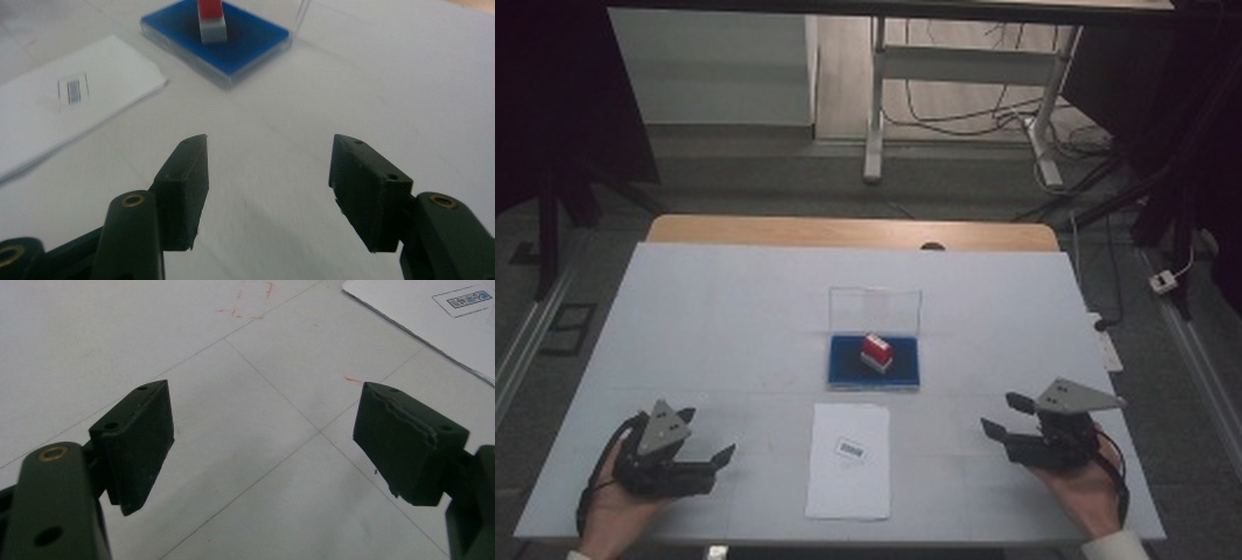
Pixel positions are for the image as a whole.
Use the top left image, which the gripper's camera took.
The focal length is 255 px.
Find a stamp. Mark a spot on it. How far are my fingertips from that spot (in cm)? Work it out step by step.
Where the fingertips would meet: at (267, 154), depth ≈ 11.2 cm
Stamp: at (210, 22), depth ≈ 22.8 cm
Ahead = object depth − fingertip depth = 22.8 − 11.2 = 11.6 cm
Right of the fingertips ≈ -4.2 cm
Down from the fingertips ≈ -11.2 cm
Distance = √(ahead² + right² + down²) = √(11.6² + (-4.2)² + (-11.2)²) = 16.7 cm
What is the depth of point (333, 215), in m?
0.15
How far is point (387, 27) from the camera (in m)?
0.28
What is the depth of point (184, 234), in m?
0.07
